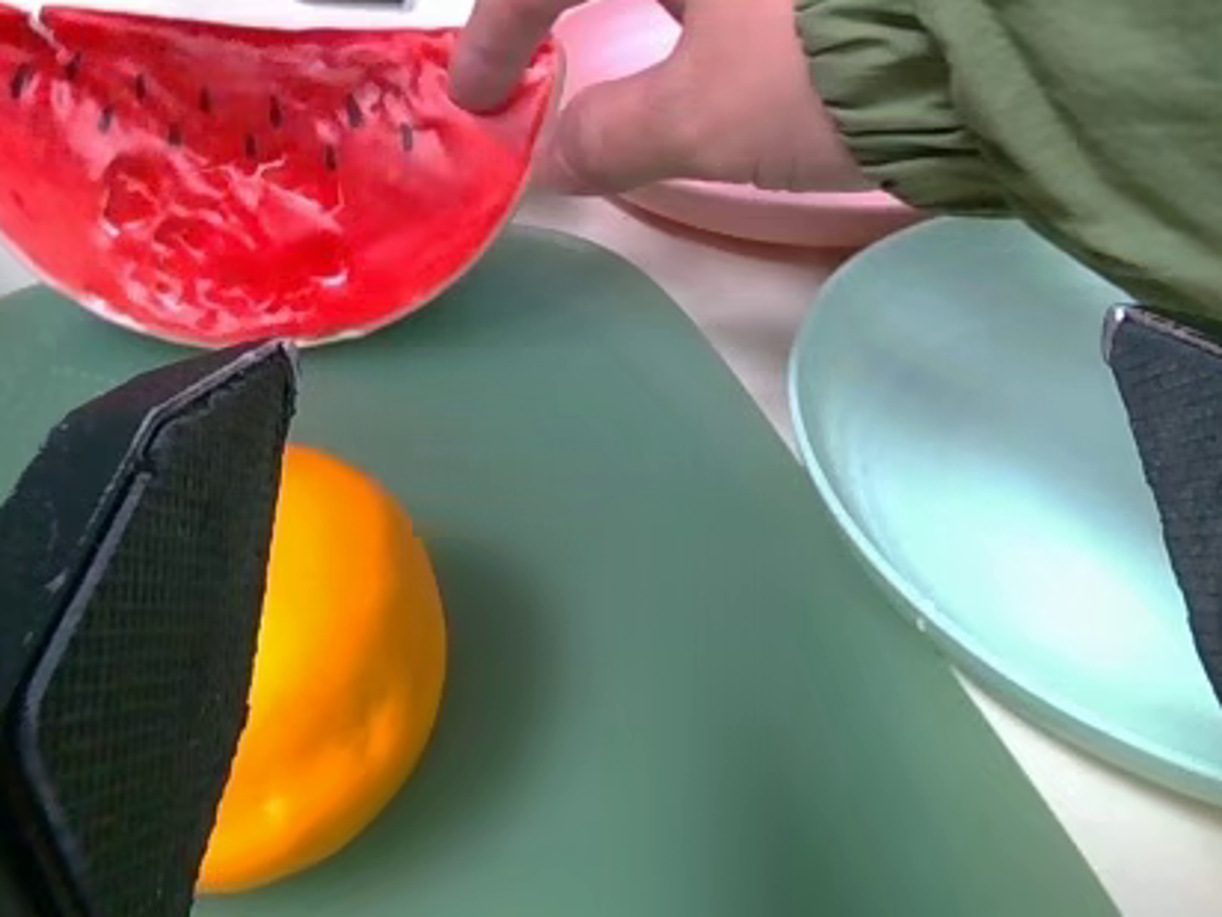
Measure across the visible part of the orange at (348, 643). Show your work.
True size: about 5.6 cm
Opposite edges: (304, 866), (380, 488)
Size in the image = sqrt((380 - 304)^2 + (866 - 488)^2) = 386 px
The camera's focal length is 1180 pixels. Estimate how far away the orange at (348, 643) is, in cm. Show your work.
Depth = focal length * true size / size in the image = 1180 * 5.6 / 386 = 17.1 cm
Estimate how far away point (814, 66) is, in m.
0.176
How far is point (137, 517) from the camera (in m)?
0.068
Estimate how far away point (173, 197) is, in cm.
27.6
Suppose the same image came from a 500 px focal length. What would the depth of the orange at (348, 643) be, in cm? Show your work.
Depth = focal length * true size / size in the image = 500 * 5.6 / 386 = 7.3 cm
